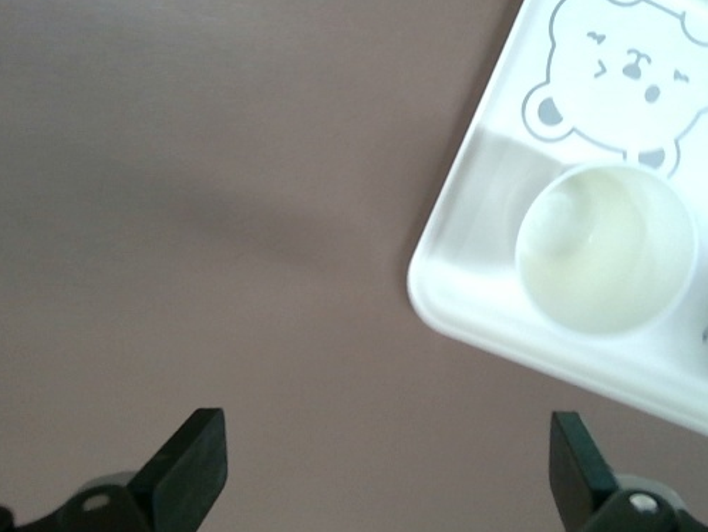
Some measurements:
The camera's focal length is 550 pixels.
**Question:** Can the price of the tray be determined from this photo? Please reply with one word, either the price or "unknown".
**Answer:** Unknown

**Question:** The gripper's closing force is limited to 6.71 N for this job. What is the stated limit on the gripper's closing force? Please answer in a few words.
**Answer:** 6.71 N

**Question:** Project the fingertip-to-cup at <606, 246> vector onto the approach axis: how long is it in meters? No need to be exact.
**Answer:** About 0.15 m

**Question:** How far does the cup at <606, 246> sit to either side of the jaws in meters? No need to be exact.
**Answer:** 0.11 m to the right

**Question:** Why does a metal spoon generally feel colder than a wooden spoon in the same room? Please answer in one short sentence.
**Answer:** Metal conducts heat away from the hand faster than wood does.

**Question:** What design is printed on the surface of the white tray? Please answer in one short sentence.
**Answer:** The tray bears a grey line drawing of a bear.

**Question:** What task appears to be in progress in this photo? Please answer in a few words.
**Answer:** Possibly picking up or placing a cup

